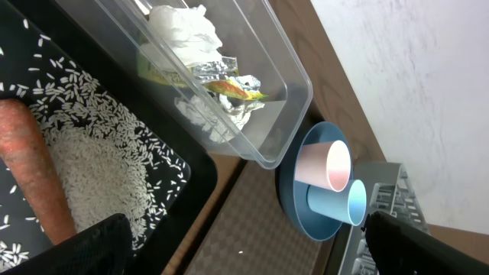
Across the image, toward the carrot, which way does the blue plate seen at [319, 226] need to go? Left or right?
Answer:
left
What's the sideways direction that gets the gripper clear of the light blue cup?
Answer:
left
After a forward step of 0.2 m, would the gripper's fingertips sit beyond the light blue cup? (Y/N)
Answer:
N
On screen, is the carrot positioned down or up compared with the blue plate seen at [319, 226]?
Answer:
up
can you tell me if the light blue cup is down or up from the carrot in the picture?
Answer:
down
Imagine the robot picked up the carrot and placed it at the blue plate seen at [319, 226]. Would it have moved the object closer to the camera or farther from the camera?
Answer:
farther
